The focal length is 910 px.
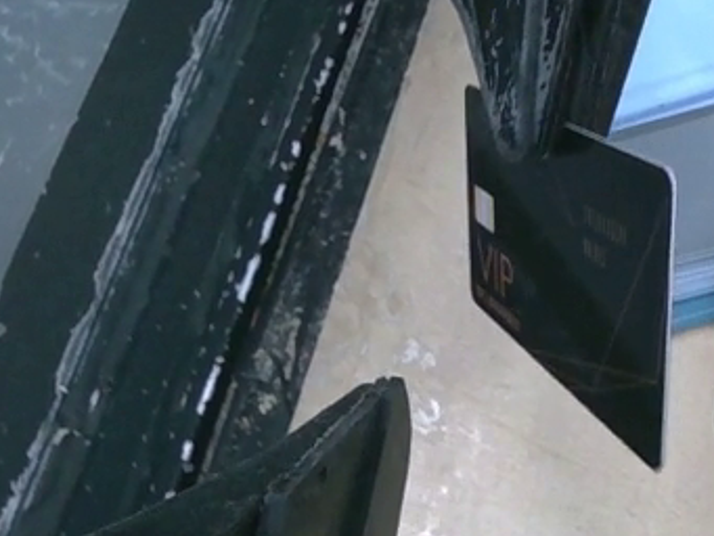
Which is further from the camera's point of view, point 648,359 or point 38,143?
point 38,143

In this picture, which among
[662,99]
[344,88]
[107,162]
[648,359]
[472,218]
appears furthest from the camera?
[107,162]

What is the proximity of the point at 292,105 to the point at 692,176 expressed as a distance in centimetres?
17.7

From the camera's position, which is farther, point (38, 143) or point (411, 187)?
point (38, 143)

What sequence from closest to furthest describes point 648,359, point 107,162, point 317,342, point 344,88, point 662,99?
point 648,359 < point 662,99 < point 317,342 < point 344,88 < point 107,162

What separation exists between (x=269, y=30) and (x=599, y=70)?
28.7 cm

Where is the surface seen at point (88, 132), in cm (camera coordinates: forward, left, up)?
(43.7, 11.5, 6.1)

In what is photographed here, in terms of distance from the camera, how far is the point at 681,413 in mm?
304

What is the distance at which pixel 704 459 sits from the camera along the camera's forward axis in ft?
0.974

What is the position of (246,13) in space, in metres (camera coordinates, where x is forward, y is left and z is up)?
(0.427, 0.049, 0.115)

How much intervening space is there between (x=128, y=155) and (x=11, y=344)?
0.297 ft

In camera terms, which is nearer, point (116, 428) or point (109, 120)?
point (116, 428)

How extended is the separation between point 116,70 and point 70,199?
63 millimetres

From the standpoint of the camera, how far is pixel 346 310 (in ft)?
1.214

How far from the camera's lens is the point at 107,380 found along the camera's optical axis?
0.401m

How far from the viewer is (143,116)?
42.8 centimetres

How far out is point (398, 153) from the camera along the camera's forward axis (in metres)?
0.379

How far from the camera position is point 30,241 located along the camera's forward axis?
17.01 inches

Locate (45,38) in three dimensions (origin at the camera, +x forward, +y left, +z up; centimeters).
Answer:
(46.5, 14.3, 10.9)

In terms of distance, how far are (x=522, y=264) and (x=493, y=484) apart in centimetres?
15.9

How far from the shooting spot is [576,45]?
0.152 metres

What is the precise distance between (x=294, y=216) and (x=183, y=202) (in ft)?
0.165

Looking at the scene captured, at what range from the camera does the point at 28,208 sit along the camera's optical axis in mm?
439
